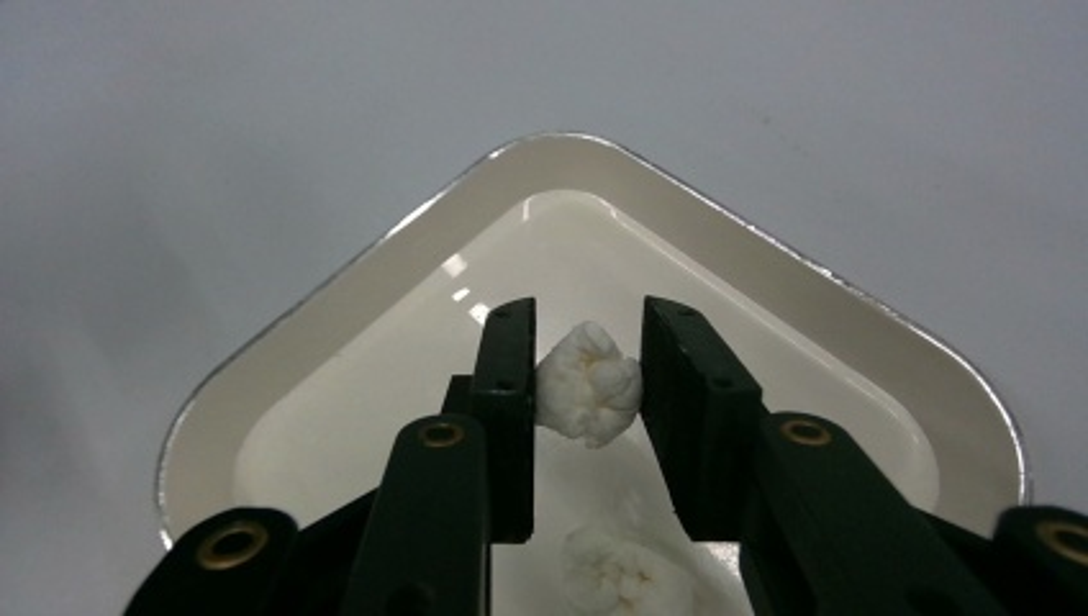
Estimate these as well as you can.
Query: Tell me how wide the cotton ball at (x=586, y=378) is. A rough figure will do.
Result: 2 centimeters
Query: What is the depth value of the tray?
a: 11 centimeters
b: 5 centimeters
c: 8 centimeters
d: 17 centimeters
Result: d
